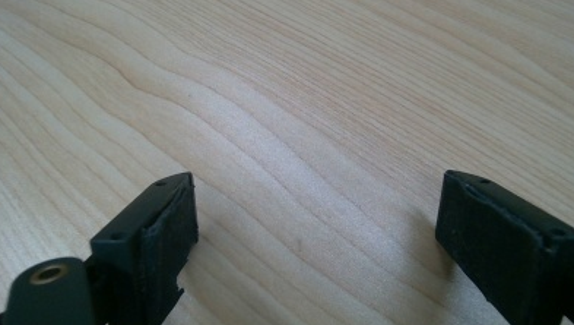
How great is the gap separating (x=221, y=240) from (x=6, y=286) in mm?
65

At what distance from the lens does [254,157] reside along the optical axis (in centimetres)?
11.7

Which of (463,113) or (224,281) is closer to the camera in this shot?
(224,281)

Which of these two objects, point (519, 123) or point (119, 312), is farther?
point (519, 123)

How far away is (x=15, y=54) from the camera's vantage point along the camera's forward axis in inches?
5.67

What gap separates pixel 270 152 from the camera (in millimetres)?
118

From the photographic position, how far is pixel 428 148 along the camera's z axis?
0.12m

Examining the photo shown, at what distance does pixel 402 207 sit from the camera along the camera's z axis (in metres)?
0.11

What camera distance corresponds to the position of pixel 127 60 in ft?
0.47

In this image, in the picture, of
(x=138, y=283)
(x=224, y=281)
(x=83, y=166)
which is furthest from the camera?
(x=83, y=166)

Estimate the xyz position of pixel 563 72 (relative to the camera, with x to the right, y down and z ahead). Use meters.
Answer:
(0.121, -0.039, 0.138)

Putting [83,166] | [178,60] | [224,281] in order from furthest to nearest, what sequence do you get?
[178,60] → [83,166] → [224,281]

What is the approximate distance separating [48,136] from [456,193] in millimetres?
142

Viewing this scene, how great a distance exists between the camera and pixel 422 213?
10.6 cm

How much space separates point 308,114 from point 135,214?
0.08 meters

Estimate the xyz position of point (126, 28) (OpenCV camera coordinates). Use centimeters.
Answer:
(-7.7, -6.4, 15.3)

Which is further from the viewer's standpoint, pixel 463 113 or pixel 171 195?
pixel 463 113

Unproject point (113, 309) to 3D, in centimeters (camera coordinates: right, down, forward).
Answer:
(-3.4, 2.8, 6.1)

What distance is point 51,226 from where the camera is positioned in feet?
0.34

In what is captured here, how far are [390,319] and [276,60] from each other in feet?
0.36

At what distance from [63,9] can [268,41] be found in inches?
4.21

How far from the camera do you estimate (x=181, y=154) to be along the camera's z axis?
0.12 meters

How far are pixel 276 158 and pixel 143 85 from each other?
0.07 m
